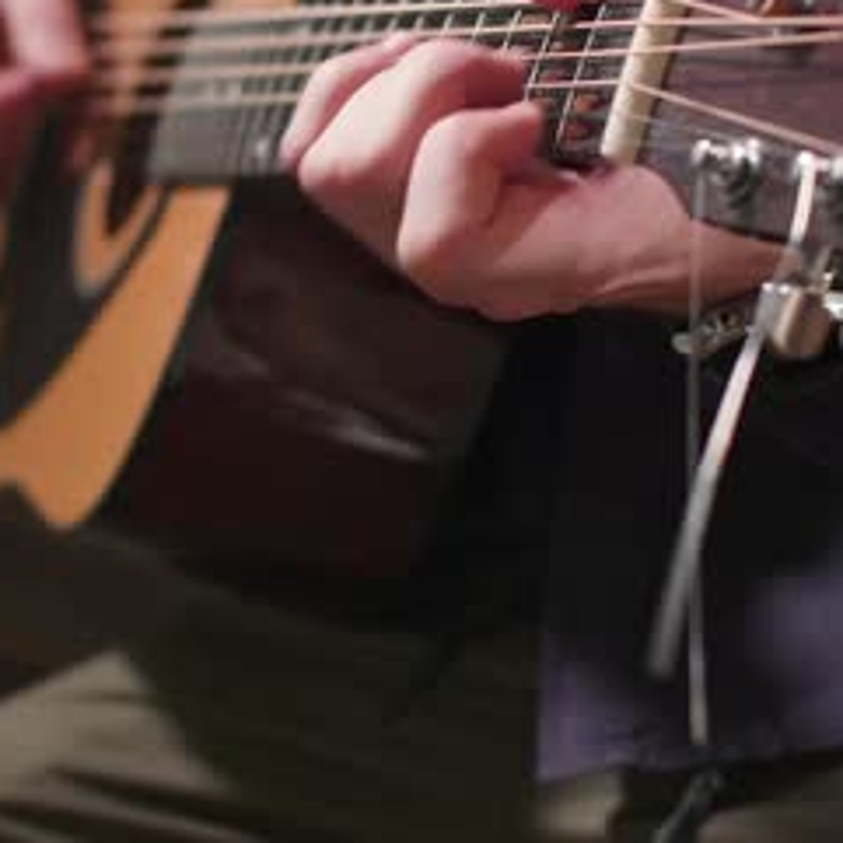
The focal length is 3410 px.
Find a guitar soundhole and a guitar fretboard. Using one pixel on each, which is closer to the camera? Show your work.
Guitar soundhole: pixel (148, 110), depth ≈ 132.7 cm
Guitar fretboard: pixel (274, 61), depth ≈ 116.7 cm
Compare the depths: 116.7 < 132.7
Answer: guitar fretboard
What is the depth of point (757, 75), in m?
0.88
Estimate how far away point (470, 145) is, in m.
0.93
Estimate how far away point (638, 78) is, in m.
0.91
